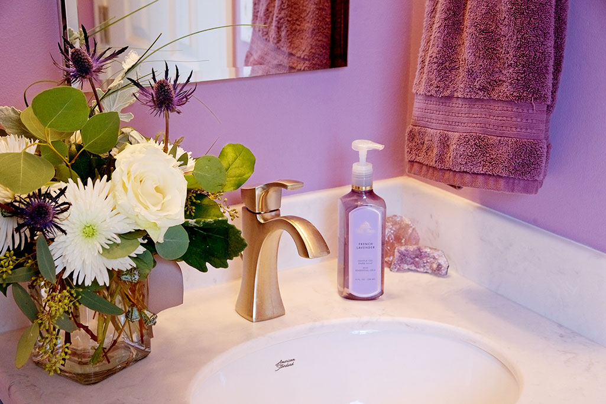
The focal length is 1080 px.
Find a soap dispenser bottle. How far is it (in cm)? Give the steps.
Pixel: (361, 232)
Endpoints: (360, 300), (363, 140)
Apparent size = sqrt((363 - 360)^2 + (300 - 140)^2) = 160 px
Real size ≈ 19.6 cm
Distance = focal length * real size / apparent size = 1080 * 19.6 / 160 = 132.3 cm
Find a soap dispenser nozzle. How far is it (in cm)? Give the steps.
Pixel: (362, 165)
Endpoints: (360, 189), (366, 140)
Apparent size = sqrt((366 - 360)^2 + (189 - 140)^2) = 49 px
Real size ≈ 6.0 cm
Distance = focal length * real size / apparent size = 1080 * 6.0 / 49 = 132.2 cm
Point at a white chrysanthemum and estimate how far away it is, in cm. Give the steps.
Pixel: (90, 234)
Endpoints: (87, 284), (95, 182)
Apparent size = sqrt((95 - 87)^2 + (284 - 182)^2) = 102 px
Real size ≈ 10.1 cm
Distance = focal length * real size / apparent size = 1080 * 10.1 / 102 = 106.9 cm
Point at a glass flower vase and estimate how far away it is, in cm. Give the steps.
Pixel: (89, 344)
Endpoints: (43, 368), (154, 316)
Apparent size = sqrt((154 - 43)^2 + (368 - 316)^2) = 123 px
Real size ≈ 13.2 cm
Distance = focal length * real size / apparent size = 1080 * 13.2 / 123 = 115.9 cm
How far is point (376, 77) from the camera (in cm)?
144.6
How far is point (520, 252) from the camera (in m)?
1.330
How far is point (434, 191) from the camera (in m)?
1.461
